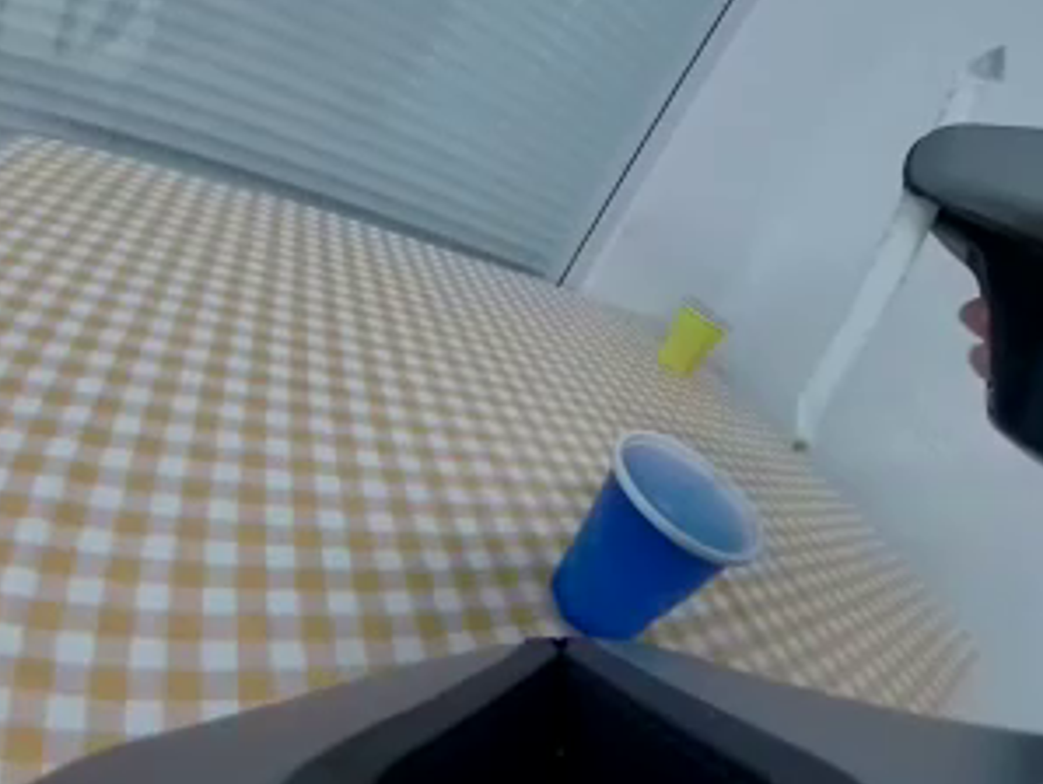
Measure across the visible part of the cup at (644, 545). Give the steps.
Physical size ~ 5.4 cm
Endpoints: (586, 516), (711, 579)
Size in the image = sqrt((711 - 586)**2 + (579 - 516)**2) = 140 px
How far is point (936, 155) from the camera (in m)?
0.139
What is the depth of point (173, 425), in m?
0.193
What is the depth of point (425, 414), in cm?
29.6
